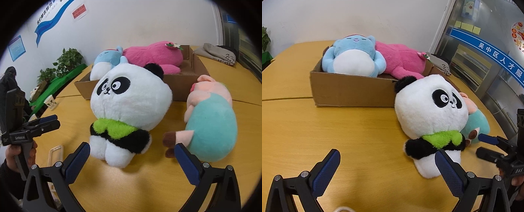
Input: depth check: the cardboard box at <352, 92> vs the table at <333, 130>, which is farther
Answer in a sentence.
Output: That would be the cardboard box.
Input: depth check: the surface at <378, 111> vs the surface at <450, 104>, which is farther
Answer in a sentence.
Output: That would be the surface at <378, 111>.
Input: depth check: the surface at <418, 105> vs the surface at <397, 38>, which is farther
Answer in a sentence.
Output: That would be the surface at <397, 38>.
